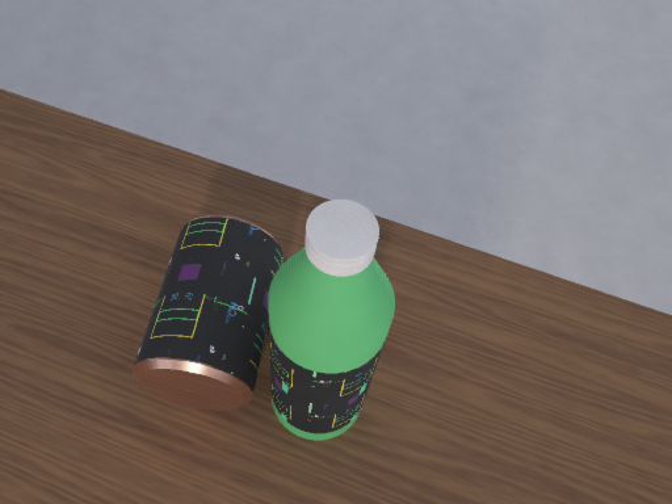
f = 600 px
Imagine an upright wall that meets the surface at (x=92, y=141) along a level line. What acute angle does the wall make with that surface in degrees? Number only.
90
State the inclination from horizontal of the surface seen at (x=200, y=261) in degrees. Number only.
15
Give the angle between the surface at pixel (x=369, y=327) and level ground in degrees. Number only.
65
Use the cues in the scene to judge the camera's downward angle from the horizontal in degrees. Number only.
57
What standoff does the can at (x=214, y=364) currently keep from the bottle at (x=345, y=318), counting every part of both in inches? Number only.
0.3
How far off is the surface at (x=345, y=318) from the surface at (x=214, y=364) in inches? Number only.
4.3
